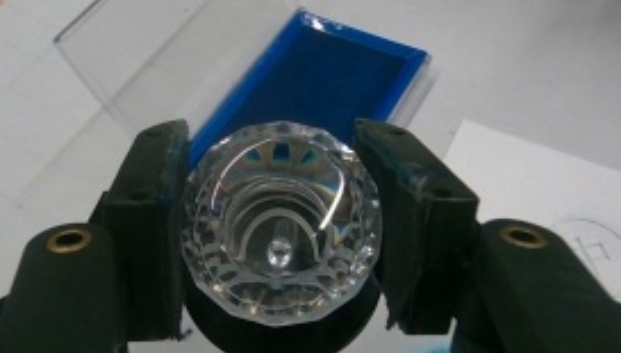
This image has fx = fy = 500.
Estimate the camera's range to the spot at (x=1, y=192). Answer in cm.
roughly 26.0 centimeters
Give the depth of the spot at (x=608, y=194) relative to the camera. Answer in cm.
roughly 25.7 centimeters
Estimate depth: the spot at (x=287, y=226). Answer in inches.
roughly 3.6 inches
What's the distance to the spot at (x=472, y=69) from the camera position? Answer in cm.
roughly 30.3 centimeters
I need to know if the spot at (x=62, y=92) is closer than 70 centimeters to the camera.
yes
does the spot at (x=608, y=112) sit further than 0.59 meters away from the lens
no
